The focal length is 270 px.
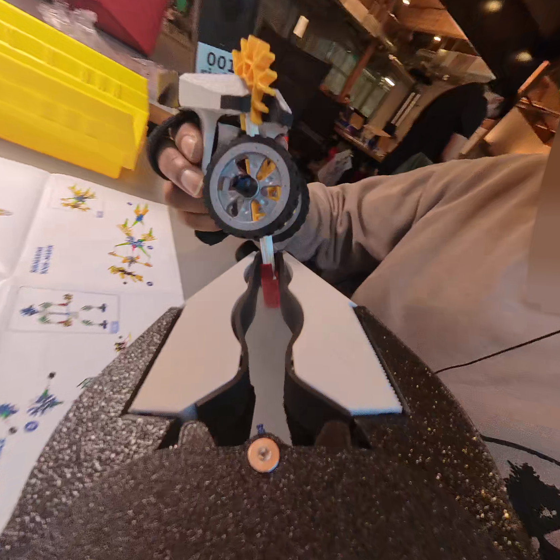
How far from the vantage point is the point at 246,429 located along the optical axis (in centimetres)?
24.2

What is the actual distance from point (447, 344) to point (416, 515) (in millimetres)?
269

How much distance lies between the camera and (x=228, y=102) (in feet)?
0.393

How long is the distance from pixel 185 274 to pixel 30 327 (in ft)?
0.524

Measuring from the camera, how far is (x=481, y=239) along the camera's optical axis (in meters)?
0.300

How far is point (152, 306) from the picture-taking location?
11.09 inches

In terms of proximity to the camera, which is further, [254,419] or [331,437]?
[254,419]

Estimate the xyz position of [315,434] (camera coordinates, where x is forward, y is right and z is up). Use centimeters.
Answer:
(7.4, 1.0, -4.2)

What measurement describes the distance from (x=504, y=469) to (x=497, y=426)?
1.18 inches

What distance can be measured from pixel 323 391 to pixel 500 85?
6.068 metres

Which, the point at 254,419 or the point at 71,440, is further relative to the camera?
the point at 254,419

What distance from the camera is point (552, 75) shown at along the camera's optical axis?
391.4cm

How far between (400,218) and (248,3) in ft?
0.974

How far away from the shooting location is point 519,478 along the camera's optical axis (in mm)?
208

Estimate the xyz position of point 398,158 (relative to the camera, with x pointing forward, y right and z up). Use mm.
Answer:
(1733, 738, 755)

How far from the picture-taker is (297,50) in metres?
1.072

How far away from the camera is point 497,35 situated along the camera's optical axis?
3.711 m

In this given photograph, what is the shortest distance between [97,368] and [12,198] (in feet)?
0.720

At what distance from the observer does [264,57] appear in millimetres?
121

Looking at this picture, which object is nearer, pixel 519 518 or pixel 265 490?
pixel 265 490

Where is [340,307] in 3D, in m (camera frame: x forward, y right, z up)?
(0.097, 0.021, -0.010)
